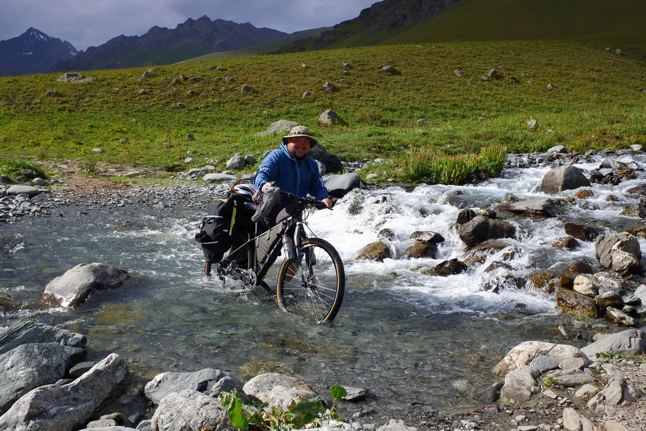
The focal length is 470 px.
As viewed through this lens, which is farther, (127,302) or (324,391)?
(127,302)

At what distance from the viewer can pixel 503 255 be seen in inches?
397

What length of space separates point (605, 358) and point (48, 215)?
15.0 m

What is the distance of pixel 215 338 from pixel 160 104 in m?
34.3

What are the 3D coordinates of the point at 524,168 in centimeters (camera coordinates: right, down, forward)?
(773, -181, 1800)

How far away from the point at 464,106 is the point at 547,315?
3065 cm

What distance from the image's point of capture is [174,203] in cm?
1598

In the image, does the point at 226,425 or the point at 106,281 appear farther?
the point at 106,281

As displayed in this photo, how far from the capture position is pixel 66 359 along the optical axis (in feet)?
17.3

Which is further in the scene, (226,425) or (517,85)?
(517,85)

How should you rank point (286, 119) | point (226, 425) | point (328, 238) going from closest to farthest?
point (226, 425) < point (328, 238) < point (286, 119)

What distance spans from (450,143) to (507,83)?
2470 cm

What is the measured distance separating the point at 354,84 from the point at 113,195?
2903cm

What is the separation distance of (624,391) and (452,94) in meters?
37.5

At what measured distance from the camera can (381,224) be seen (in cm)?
1298

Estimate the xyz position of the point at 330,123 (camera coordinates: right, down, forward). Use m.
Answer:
(0.51, -6.05, 30.87)

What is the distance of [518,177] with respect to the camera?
55.1ft

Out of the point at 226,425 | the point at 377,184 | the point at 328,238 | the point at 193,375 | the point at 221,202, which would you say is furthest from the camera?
the point at 377,184

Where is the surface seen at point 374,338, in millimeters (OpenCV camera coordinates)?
(736, 1755, 6634)

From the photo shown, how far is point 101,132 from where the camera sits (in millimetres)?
30083

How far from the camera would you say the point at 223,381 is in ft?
15.0

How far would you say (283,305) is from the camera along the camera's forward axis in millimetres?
7325

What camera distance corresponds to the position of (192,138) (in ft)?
92.2
